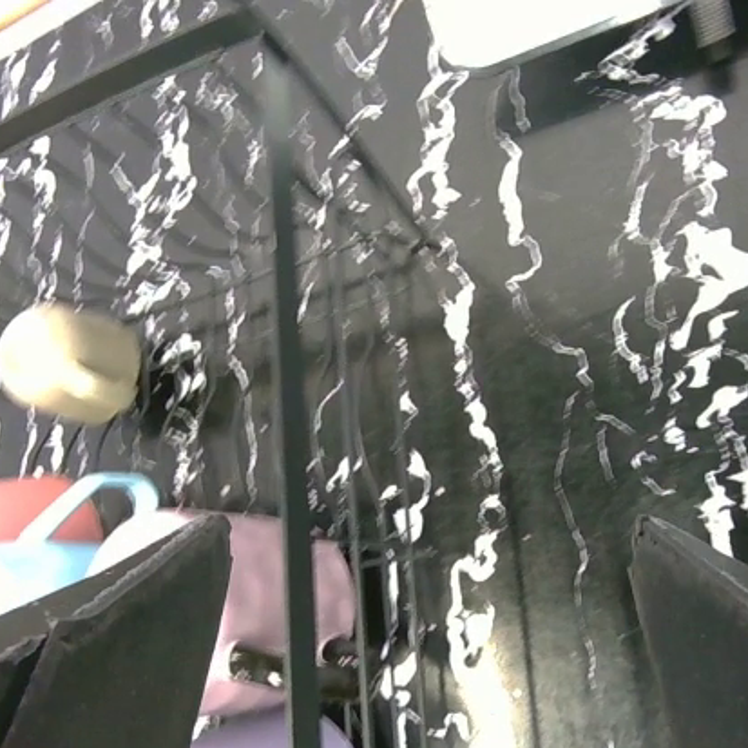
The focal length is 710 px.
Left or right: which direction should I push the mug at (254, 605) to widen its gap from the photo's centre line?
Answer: left
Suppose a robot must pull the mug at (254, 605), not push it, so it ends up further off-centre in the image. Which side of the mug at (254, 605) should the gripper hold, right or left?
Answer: left
